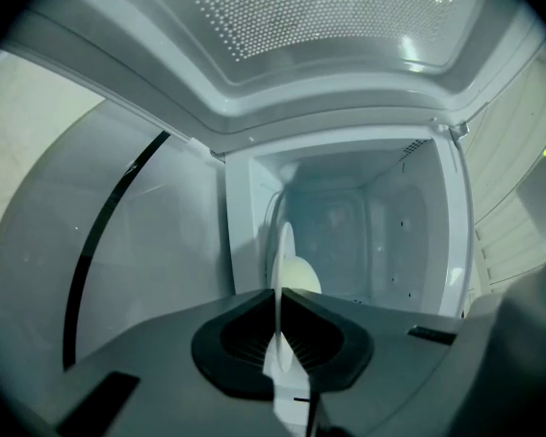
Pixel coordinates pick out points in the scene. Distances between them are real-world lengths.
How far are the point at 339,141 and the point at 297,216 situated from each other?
0.255m

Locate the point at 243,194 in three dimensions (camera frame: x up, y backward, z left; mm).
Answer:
(23, -141, 29)

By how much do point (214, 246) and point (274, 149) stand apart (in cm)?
11.9

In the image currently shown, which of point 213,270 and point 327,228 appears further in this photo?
point 327,228

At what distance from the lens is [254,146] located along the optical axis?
0.437 feet

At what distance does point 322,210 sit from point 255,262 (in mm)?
255

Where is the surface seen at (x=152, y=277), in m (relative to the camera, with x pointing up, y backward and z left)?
(-0.043, -0.085, 0.089)

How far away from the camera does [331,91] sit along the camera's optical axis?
0.223 feet

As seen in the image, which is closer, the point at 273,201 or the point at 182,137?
the point at 182,137

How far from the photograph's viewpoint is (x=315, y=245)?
35.1 cm

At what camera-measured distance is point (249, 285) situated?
139 millimetres

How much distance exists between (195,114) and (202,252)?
12.1 centimetres

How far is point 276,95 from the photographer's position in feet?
0.251

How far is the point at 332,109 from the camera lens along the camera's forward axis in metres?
0.082

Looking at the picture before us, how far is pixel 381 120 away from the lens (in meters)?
0.087

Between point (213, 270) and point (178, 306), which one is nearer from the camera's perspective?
point (178, 306)

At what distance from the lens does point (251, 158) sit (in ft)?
0.452

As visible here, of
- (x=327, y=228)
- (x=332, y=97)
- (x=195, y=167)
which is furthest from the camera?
(x=327, y=228)

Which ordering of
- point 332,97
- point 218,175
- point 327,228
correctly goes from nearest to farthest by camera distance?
point 332,97, point 218,175, point 327,228

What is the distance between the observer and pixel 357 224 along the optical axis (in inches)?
12.45

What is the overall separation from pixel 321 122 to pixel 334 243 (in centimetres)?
29.7

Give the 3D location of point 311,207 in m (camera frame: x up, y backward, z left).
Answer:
(0.028, -0.351, -0.095)

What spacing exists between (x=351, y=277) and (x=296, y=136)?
0.349 m
